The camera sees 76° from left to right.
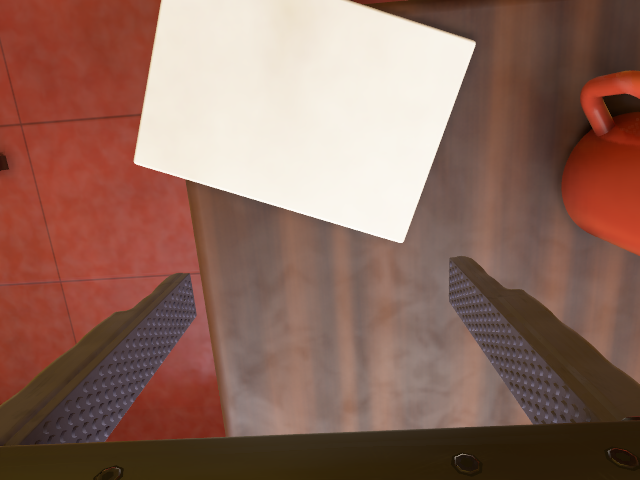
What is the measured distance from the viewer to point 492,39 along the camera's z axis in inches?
10.32

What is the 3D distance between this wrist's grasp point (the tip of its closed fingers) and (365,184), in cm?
10.4

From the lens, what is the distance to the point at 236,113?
0.900 ft

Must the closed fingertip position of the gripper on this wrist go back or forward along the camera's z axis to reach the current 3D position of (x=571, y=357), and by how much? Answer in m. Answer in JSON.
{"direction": "back", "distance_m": 0.098}

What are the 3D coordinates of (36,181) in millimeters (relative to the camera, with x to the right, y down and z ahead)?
(-737, -152, 1062)

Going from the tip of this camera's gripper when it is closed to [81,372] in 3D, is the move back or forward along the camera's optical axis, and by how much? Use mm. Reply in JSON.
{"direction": "back", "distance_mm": 86}

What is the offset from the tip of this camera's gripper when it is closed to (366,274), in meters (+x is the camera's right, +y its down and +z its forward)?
(0.035, 0.002, 0.099)

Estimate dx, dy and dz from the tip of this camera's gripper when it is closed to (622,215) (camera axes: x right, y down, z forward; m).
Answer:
(0.164, -0.037, 0.014)

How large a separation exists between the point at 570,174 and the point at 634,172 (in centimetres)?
5.8

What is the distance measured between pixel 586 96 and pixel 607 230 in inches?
3.13

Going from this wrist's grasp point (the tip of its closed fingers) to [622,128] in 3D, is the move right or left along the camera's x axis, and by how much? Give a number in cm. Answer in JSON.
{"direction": "right", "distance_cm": 17.8}

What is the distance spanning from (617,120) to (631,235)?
0.269 ft

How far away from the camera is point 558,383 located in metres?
0.104

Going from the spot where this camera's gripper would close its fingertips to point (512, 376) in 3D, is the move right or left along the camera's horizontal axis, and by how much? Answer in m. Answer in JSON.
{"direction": "right", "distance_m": 0.062}

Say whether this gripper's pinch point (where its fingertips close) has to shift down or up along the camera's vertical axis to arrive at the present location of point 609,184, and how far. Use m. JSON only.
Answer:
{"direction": "up", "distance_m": 0.055}

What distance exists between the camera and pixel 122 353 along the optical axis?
0.139 meters

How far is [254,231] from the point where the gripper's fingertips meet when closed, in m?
0.109

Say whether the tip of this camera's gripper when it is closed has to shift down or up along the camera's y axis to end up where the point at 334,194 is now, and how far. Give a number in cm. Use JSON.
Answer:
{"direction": "up", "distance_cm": 5.6}

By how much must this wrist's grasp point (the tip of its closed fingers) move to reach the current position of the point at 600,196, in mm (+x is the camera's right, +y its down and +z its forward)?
(163, -49, 31)

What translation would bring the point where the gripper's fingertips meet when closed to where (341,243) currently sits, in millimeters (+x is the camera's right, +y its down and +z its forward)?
(16, -21, 94)
